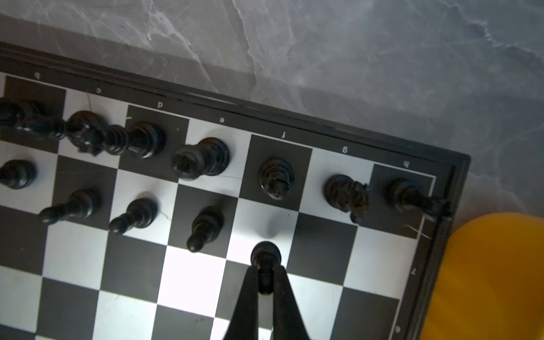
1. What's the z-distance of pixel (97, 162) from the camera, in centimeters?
11.5 centimeters.
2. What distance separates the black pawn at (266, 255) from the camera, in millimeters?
105 millimeters.
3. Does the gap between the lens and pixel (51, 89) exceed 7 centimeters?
Yes.
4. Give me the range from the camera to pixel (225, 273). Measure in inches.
4.9 inches.
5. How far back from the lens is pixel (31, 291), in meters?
0.125 meters.
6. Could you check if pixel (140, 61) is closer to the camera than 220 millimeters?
Yes.
